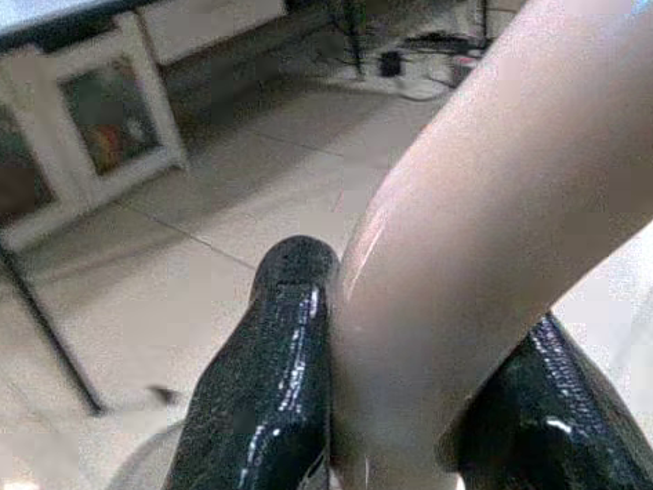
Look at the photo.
What is the distance between the camera and the surface at (420, 239)? Roughly is fine. 2 in from the camera.
What's the 3D distance the surface at (420, 239) to the surface at (227, 347)? Roughly is fine. Around 1 in.
What's the z-distance of the surface at (227, 347) from the camera? Roughly is fine. 3 in from the camera.
What is the depth value of the surface at (398, 432)? Roughly is fine. I'd estimate 3 in.
